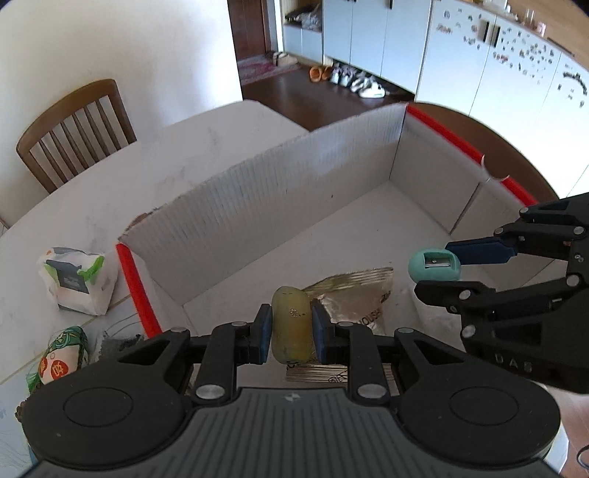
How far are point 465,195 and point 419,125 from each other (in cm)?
8.1

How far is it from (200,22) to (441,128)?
1.08 metres

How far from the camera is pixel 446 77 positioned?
4.229 feet

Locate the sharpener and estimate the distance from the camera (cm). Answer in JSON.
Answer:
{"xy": [434, 264], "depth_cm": 16.9}

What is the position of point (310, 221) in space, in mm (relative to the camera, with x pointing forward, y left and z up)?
(277, -19, 23)

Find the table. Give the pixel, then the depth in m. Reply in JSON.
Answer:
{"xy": [91, 191], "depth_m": 0.345}

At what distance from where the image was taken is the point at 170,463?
0.114ft

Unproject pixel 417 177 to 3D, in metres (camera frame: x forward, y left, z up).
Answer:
(0.271, -0.137, 0.073)

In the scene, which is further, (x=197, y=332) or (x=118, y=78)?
(x=118, y=78)

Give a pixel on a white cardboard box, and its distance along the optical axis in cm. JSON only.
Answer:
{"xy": [287, 184], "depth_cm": 21.9}

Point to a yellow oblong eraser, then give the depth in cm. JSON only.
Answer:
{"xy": [291, 323], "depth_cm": 14.8}

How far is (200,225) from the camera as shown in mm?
192

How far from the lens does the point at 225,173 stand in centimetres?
17.7

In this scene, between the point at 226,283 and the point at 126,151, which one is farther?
the point at 126,151

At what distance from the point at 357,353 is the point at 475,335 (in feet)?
0.21

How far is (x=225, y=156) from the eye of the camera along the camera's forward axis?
358 mm

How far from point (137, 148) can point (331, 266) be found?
0.37 m

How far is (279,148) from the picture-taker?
7.47 inches

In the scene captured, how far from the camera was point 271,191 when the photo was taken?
21.4cm

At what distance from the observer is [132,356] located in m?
0.07

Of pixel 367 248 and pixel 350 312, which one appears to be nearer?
pixel 350 312
